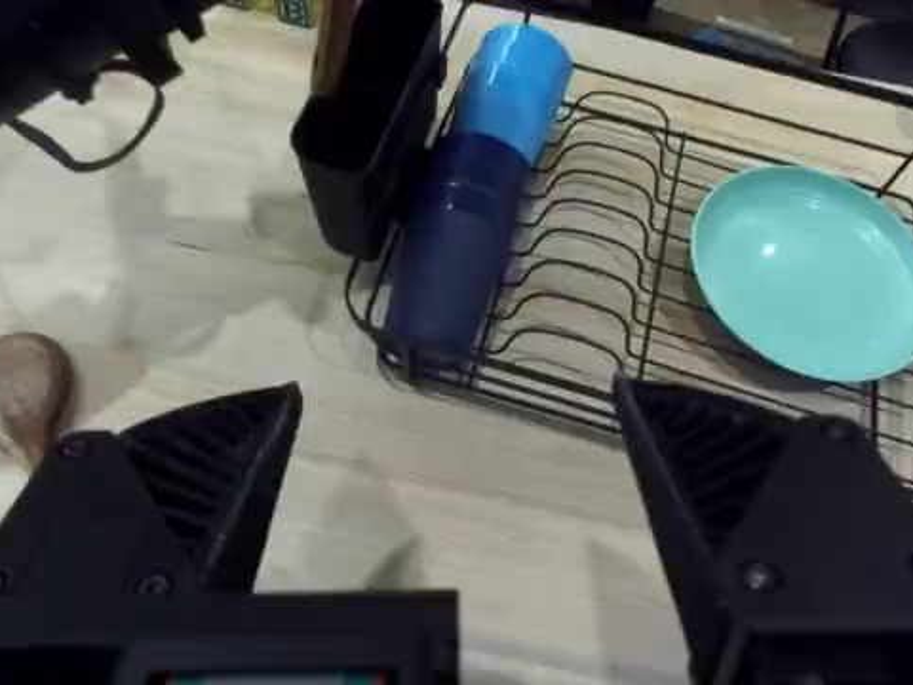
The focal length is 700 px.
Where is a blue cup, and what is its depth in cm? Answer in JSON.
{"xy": [512, 88], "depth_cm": 47.7}
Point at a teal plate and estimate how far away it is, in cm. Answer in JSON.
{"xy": [813, 269], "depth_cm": 51.4}
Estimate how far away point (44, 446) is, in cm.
42.4
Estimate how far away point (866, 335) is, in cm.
48.7
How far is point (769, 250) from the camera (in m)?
0.518
